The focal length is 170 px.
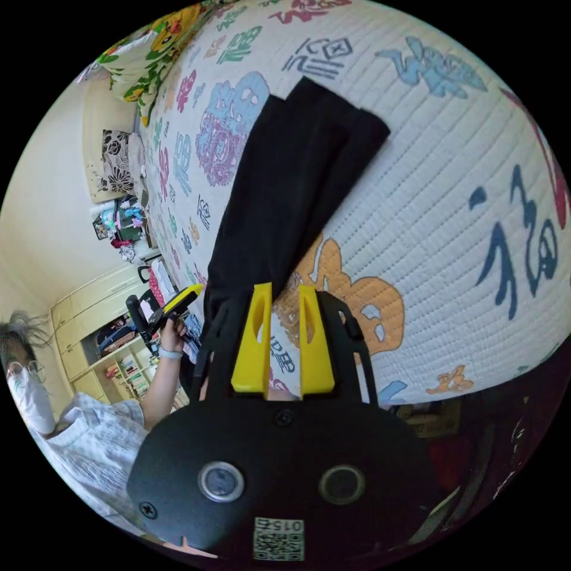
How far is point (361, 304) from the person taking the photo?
0.486 feet

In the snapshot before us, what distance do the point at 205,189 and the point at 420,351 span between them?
0.383 metres

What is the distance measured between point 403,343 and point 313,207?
15.2cm

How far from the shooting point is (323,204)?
130mm

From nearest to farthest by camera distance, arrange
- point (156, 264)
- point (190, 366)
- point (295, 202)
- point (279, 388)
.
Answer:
point (295, 202)
point (279, 388)
point (190, 366)
point (156, 264)

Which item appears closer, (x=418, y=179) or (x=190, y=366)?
(x=418, y=179)

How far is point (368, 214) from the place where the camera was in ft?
0.369

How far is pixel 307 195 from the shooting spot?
0.129m

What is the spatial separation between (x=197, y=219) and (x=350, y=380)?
38.7cm

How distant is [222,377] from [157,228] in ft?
4.238

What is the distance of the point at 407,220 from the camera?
0.311 ft

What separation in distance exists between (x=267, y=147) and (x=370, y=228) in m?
0.129

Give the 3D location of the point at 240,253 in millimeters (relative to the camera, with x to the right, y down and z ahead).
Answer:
(-64, -53, 232)

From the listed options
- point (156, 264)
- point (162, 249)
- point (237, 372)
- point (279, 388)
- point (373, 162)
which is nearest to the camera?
point (237, 372)

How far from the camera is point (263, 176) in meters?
0.155

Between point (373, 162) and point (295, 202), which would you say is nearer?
point (373, 162)

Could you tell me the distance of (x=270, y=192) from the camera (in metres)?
0.160

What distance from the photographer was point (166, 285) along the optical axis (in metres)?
1.418

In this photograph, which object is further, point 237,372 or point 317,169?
point 317,169

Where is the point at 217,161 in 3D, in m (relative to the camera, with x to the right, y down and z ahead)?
(-0.101, -0.192, 0.196)

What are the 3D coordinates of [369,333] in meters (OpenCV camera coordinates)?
(0.086, 0.045, 0.155)

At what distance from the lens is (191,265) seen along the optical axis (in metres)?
0.490

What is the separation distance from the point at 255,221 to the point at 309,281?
9.7 cm
